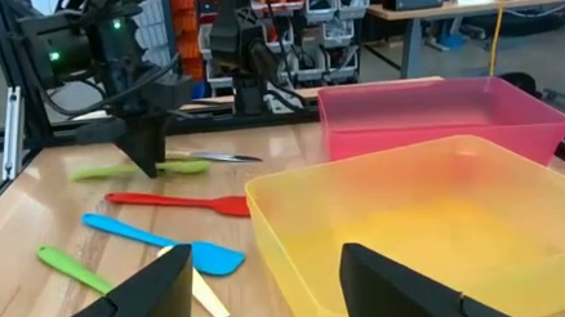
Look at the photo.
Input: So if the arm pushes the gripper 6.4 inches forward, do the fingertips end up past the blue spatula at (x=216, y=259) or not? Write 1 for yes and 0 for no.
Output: 0
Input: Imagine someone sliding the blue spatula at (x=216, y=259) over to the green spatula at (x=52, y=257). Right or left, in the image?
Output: Left
